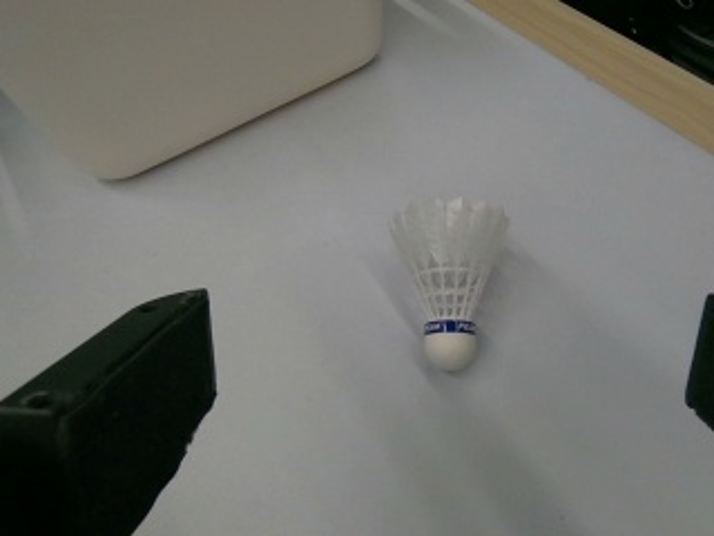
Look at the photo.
Tell me the distance between the camera and pixel column 181, row 432. Use inches. A rough figure will do.
=> 3
What's the camera depth reading for pixel column 614, row 231? Use inches. A rough figure will do.
=> 11
Depth to pixel column 491, row 106, please. Use inches. A rough figure will do.
=> 14
